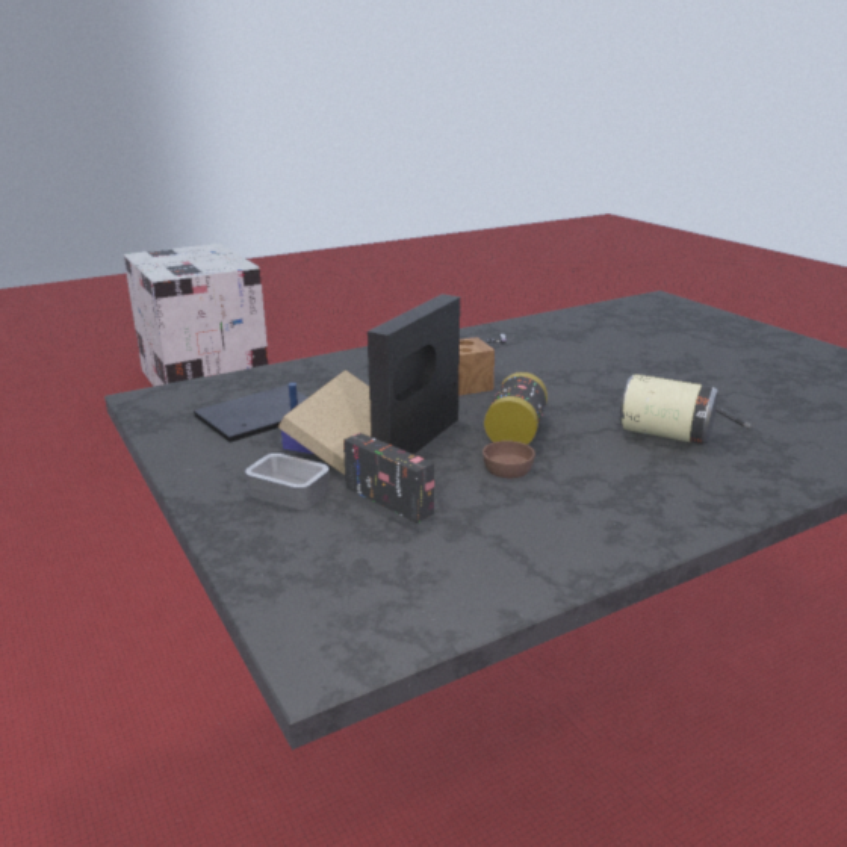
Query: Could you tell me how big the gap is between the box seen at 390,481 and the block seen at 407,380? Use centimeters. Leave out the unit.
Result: 3.2
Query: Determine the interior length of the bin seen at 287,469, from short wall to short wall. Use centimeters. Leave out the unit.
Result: 7.4
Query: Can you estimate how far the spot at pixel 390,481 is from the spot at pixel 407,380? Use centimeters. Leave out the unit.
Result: 16.5
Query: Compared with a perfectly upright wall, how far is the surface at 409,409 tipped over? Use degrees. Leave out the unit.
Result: 1
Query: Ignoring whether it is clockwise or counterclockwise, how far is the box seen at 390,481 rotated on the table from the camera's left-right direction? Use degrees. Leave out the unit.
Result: 43
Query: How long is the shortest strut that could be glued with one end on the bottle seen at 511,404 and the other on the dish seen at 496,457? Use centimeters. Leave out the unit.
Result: 2.1
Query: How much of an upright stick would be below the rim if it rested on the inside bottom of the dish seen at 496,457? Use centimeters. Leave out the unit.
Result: 1.6
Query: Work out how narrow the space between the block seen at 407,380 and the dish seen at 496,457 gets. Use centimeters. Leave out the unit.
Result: 8.6
